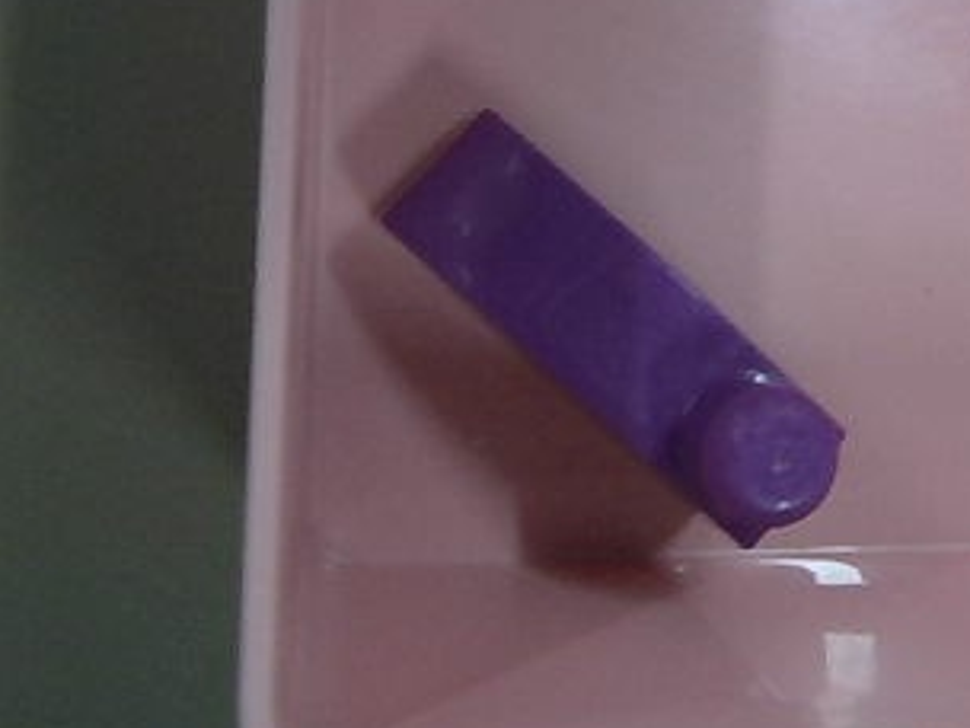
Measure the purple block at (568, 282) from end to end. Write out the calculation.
Real size ~ 9.8 cm
Opposite edges: (434, 161), (815, 507)
Size in pixels = sqrt((815 - 434)**2 + (507 - 161)**2) = 515 px
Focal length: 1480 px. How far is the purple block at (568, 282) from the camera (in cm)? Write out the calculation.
Depth = focal length * real size / size in pixels = 1480 * 9.8 / 515 = 28.2 cm
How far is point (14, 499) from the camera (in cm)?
28.9
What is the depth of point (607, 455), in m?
0.32
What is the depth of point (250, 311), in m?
0.30
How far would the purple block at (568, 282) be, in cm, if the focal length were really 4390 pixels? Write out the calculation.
Depth = focal length * real size / size in pixels = 4390 * 9.8 / 515 = 83.5 cm
